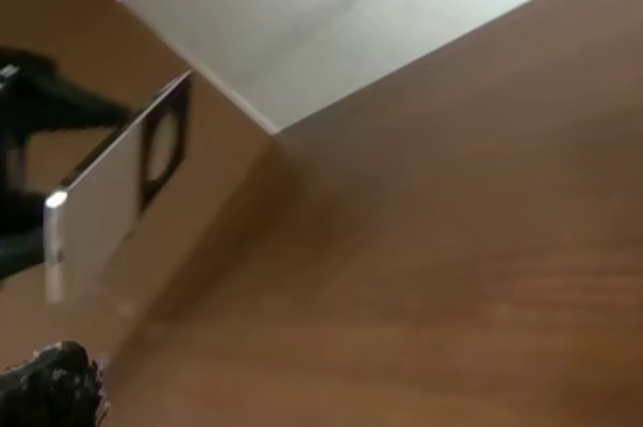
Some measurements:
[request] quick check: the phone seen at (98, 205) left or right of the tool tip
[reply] Left
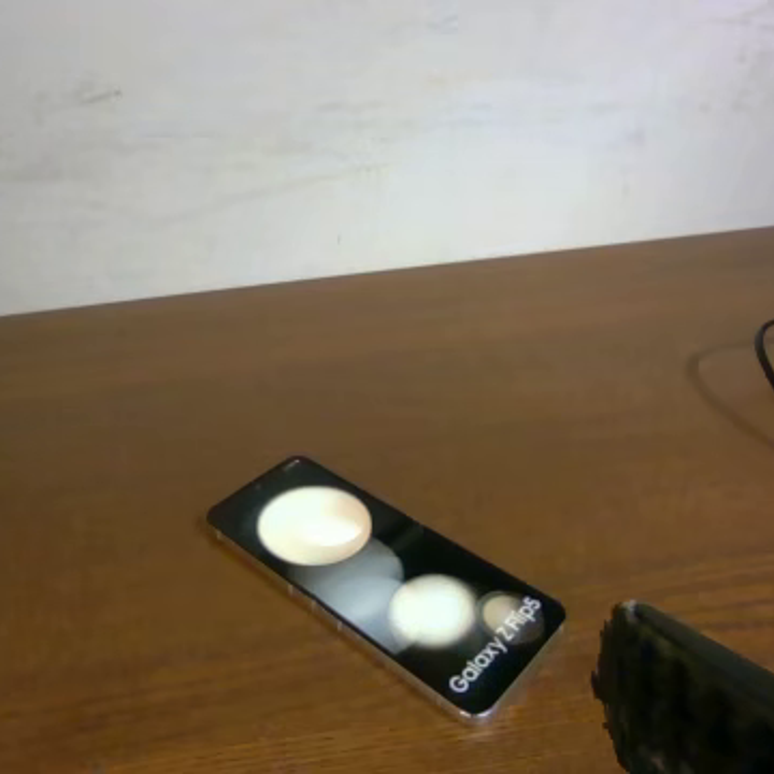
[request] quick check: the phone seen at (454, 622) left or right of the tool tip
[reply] Right
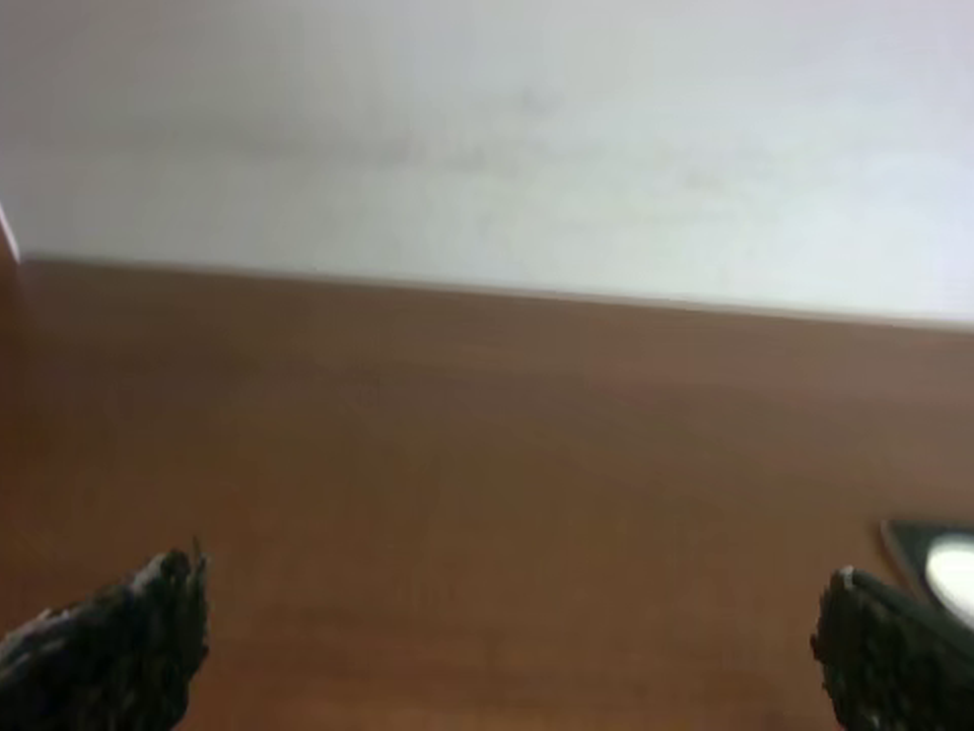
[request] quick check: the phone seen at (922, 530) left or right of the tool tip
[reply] Right
